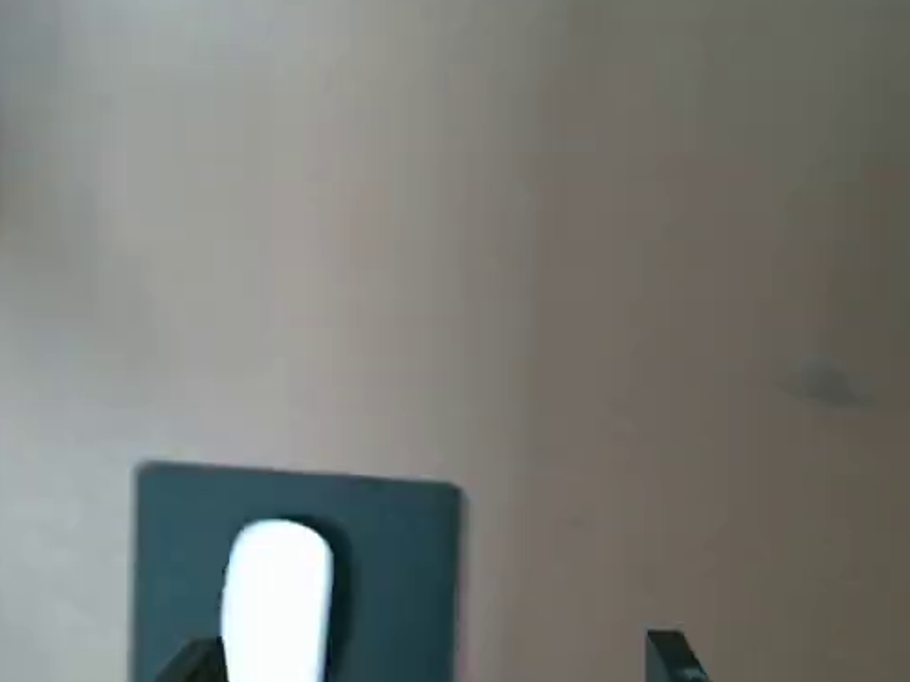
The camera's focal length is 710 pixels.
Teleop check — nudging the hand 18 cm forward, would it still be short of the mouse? Yes.
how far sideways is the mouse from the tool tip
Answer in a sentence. It's 11.1 cm left.
